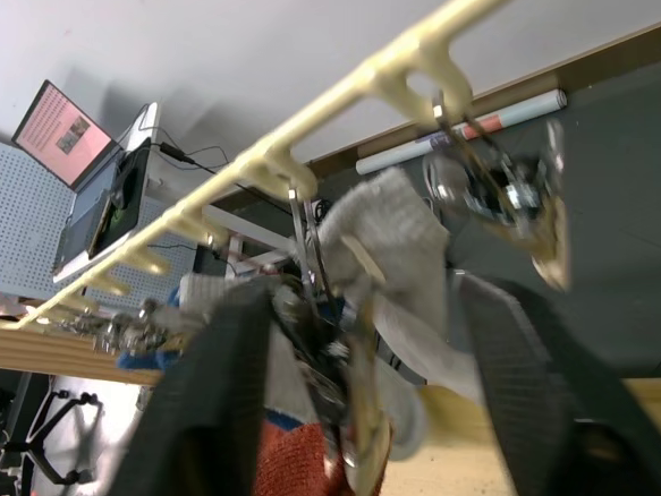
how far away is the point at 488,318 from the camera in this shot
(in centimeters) Roughly 8.9 cm.
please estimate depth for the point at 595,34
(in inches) Roughly 35.1 in.
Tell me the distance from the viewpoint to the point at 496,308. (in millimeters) Roughly 86 mm.
